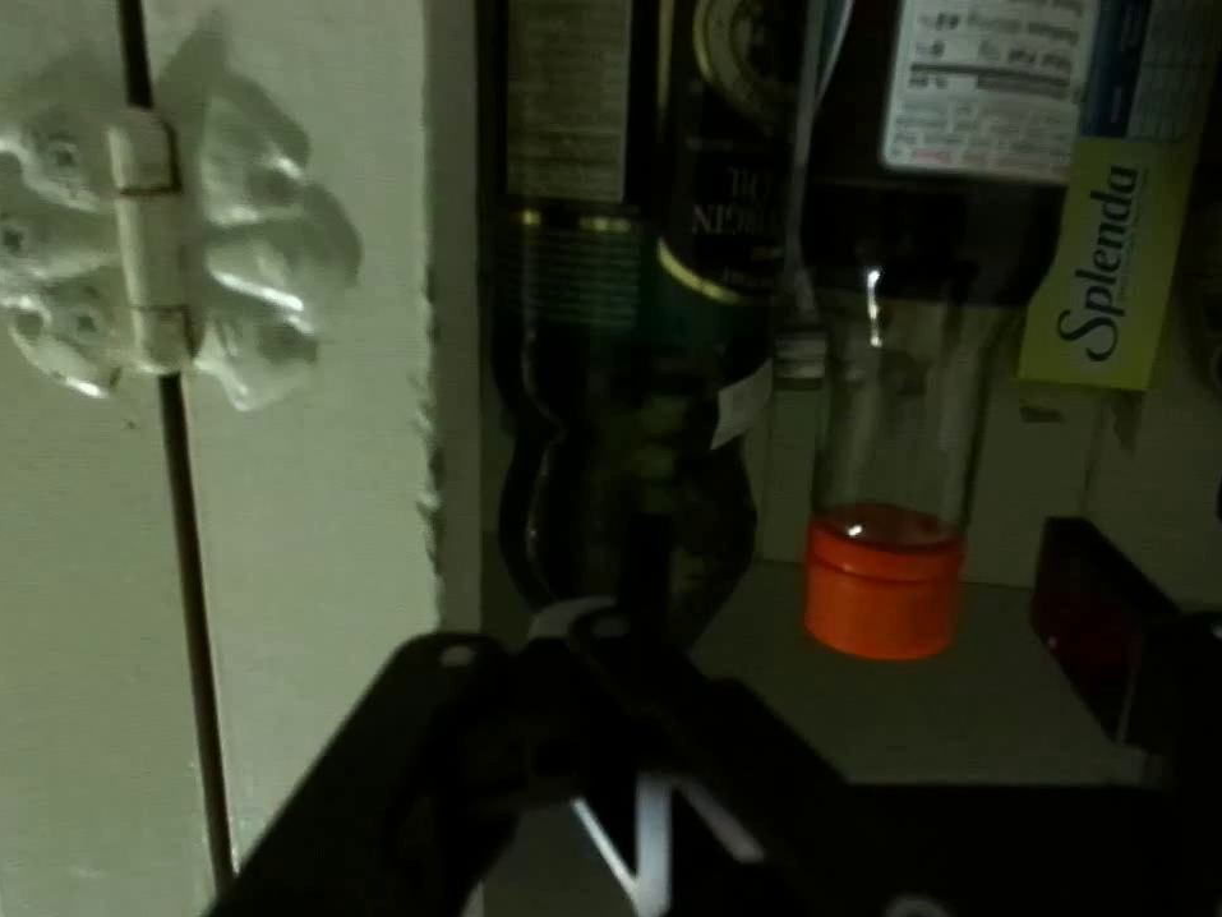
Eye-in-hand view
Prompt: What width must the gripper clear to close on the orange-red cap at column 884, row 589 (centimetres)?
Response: Approximately 3 centimetres

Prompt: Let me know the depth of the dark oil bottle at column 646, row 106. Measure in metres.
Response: Approximately 0.18 metres

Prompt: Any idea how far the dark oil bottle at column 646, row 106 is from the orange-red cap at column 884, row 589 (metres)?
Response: Approximately 0.10 metres

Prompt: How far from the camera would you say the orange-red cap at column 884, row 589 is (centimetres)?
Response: Approximately 18 centimetres

